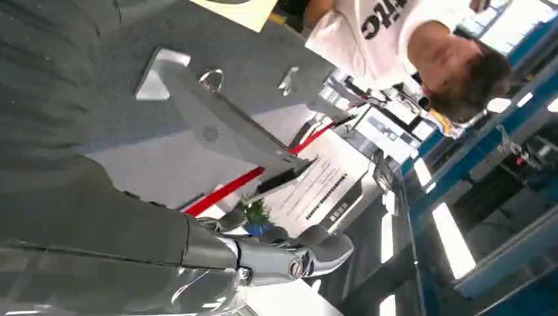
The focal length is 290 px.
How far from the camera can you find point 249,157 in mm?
1549
